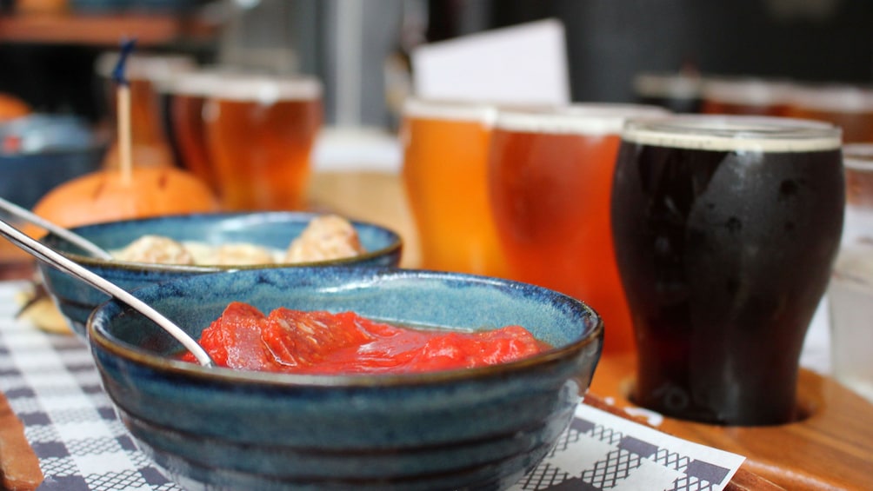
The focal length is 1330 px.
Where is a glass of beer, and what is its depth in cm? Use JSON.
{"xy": [724, 257], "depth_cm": 38.9}
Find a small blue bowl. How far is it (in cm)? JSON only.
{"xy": [189, 229], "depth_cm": 48.2}
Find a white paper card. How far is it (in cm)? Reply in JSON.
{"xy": [496, 66], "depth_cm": 62.6}
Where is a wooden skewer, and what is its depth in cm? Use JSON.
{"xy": [124, 134], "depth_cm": 52.0}
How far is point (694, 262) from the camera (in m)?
0.393
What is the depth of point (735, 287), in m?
0.391
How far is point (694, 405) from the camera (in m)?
0.407
